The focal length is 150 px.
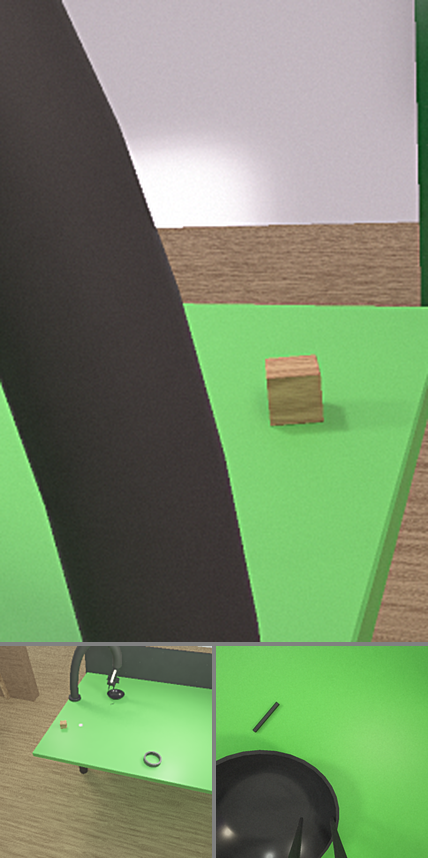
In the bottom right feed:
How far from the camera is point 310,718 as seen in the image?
0.143m

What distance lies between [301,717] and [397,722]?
101 mm

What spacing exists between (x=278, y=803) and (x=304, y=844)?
5.0cm

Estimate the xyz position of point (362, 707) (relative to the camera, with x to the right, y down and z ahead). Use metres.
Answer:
(0.039, -0.043, 0.153)

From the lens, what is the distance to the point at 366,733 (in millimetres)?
161

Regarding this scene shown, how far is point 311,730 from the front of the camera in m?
0.146

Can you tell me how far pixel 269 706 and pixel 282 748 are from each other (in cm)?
3.9

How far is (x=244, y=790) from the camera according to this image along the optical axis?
0.142m

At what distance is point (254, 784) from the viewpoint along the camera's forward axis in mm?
142

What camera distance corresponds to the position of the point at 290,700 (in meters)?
0.135

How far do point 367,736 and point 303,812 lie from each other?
104mm

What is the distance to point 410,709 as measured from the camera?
0.166m

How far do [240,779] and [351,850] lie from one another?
16.1 centimetres

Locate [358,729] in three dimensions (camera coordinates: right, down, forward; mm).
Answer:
(36, -23, 157)

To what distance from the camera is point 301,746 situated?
5.82 inches

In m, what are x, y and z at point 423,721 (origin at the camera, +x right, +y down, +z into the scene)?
(0.109, -0.033, 0.173)

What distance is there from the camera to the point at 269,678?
127mm

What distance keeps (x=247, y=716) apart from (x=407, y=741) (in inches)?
6.54
